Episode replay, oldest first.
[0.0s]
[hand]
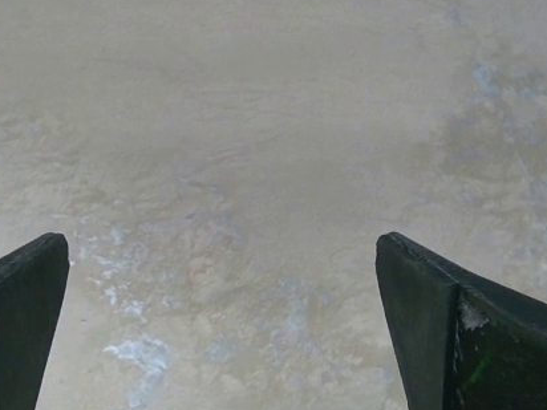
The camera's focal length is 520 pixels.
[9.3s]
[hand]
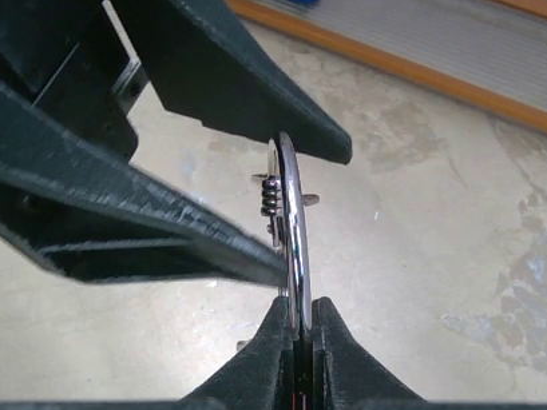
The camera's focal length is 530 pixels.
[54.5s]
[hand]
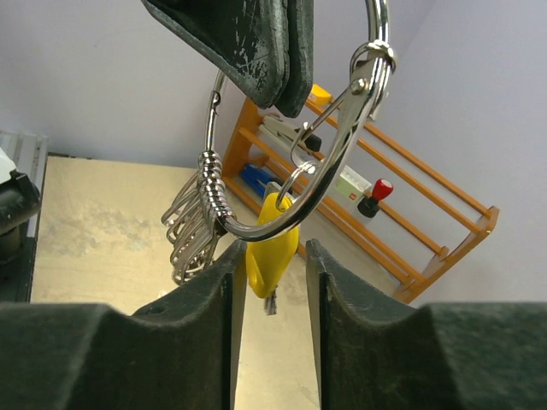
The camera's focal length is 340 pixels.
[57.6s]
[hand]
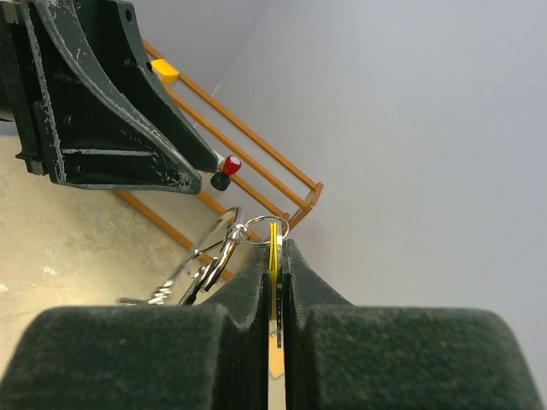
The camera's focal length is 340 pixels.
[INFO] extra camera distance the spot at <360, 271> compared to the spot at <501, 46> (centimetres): 19.0
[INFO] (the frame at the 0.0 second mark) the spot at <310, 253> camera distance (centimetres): 28.4
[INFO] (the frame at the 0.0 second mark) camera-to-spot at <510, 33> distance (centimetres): 33.2
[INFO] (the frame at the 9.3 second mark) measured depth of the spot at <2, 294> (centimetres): 43.0
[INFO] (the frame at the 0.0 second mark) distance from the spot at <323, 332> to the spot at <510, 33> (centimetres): 21.8
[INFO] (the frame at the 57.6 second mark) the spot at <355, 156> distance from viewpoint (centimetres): 73.7
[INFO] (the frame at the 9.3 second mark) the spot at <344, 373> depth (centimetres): 8.7
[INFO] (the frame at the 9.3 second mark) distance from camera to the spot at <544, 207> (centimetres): 45.0
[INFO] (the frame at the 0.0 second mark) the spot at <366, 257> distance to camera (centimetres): 28.5
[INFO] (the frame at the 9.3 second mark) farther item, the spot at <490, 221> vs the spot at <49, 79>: spot at <490, 221>
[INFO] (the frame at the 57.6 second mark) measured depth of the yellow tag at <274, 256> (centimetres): 11.8
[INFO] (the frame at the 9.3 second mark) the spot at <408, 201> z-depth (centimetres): 46.1
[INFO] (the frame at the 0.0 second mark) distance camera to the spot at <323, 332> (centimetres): 27.3
